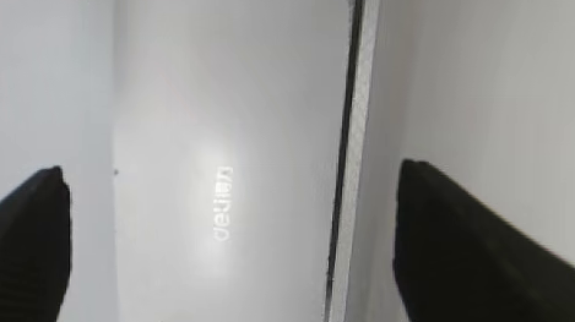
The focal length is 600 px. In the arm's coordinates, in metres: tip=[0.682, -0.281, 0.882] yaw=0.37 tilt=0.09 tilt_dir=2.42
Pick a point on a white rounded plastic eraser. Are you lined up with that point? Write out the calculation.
White rounded plastic eraser: pixel (231, 60)
Going straight down, the gripper lands at: (233, 119)
Gap right in the picture ≈ -0.001 m
Gap up in the picture ≈ 0.016 m
Picture right, in the arm's axes = (cos(yaw), sin(yaw)) = (cos(0.37), sin(0.37)) = (0.932, 0.362)
Picture up, in the arm's axes = (-sin(yaw), cos(yaw)) = (-0.362, 0.932)
Move = gap right · picture right + gap up · picture up = -0.001 · (0.932, 0.362) + 0.016 · (-0.362, 0.932) = (-0.007, 0.015) m
Target = tip + move = (0.682, -0.281) + (-0.007, 0.015) = (0.675, -0.266) m
Length of the move = √((-0.007)² + 0.015²) = 0.017 m
Lined up (within 0.02 m)? 0.017 < 0.02, so yes
